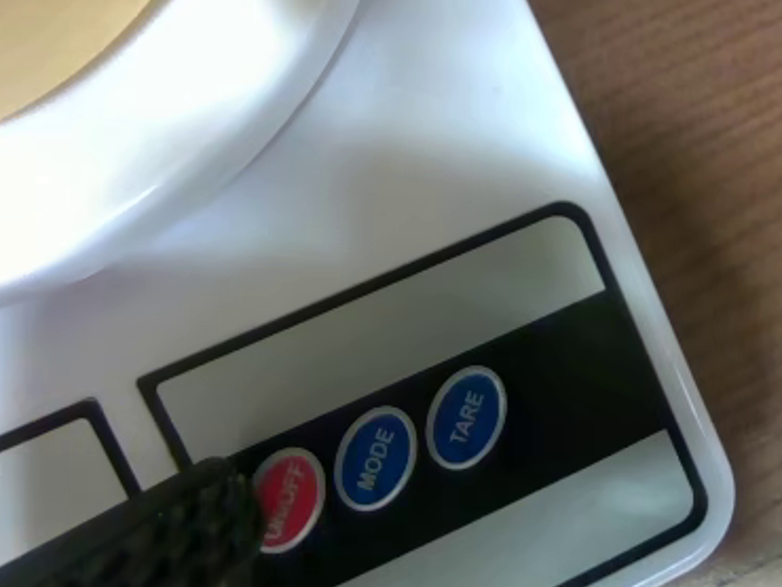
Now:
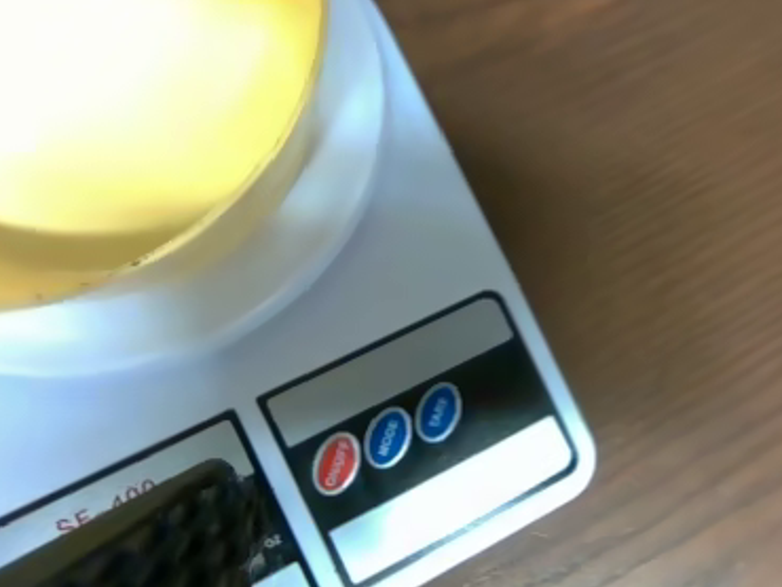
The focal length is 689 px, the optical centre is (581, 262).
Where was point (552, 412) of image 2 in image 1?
[666, 424]
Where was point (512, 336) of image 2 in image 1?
[603, 288]
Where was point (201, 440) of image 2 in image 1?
[36, 451]
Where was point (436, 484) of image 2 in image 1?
[460, 541]
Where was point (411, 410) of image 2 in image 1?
[417, 414]
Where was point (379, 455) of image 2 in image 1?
[359, 488]
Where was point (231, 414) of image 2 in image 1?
[90, 409]
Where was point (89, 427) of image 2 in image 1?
out of view
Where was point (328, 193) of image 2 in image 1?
out of view
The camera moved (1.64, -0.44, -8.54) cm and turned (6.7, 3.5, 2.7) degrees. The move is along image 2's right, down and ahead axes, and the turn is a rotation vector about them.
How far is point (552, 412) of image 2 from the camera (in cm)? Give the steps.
Same point in image 1: (666, 424)
Lens distortion: small
Without the rotation = (666, 424) rotated by (-6.7, -3.5, -2.7) degrees = (635, 507)
Shift in y = 507 - 412 = 95 px
Pixels from centre = 507 - 262 = 245 px
Depth = (focal length · move down - pixels from centre · move ahead) / shift = (689 · (-0.44) - 245 · (-8.54)) / 95 = (-303.16 - (-2092.3)) / 95 = 1789.14 / 95 = 18.8 cm
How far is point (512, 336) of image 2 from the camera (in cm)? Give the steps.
Same point in image 1: (603, 288)
Lens distortion: small
Without the rotation = (603, 288) rotated by (-6.7, -3.5, -2.7) degrees = (564, 369)
Shift in x = 564 - 512 = 52 px
Pixels from centre = 564 - 581 = -17 px
Depth = (focal length · move right - pixels from centre · move ahead) / shift = (689 · 1.64 - (-17) · (-8.54)) / 52 = (1129.96 - 145.18) / 52 = 984.78 / 52 = 18.9 cm
